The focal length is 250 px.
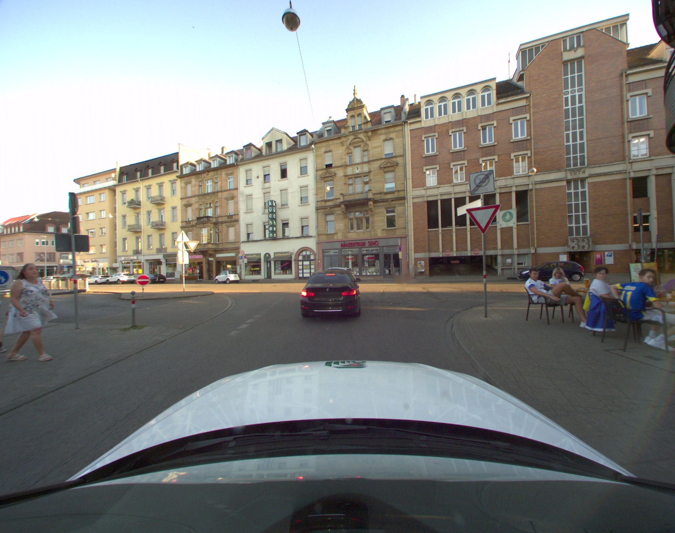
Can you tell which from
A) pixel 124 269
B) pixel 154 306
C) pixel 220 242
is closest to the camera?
pixel 154 306

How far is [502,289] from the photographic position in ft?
42.4

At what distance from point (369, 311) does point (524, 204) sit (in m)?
25.7

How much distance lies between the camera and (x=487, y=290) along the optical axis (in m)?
12.9

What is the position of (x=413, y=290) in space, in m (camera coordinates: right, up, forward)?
(3.81, -1.34, 13.42)

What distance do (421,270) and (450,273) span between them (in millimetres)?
4056

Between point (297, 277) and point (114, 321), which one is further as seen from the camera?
point (297, 277)

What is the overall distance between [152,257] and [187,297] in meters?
34.8

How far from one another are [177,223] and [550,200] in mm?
47180

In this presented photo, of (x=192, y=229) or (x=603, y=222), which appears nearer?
(x=603, y=222)

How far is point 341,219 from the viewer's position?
29.6 metres

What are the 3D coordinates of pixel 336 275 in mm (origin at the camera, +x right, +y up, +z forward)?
(-155, -306, 7130)

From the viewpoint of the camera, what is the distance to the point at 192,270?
38.8 meters

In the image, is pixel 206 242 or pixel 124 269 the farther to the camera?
pixel 124 269

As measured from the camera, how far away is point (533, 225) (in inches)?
908

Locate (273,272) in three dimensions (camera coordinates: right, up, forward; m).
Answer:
(-8.89, -0.98, 32.81)

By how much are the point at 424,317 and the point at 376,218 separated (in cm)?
2182

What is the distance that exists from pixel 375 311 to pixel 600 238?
24.7 metres

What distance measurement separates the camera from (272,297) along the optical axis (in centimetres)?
1323

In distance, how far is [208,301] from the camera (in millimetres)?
12470

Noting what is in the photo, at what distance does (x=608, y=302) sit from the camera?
415 cm

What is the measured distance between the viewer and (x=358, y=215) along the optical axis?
31.7 m

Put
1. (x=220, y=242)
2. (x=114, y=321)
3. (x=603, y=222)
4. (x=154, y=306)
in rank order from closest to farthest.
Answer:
(x=114, y=321) < (x=154, y=306) < (x=603, y=222) < (x=220, y=242)
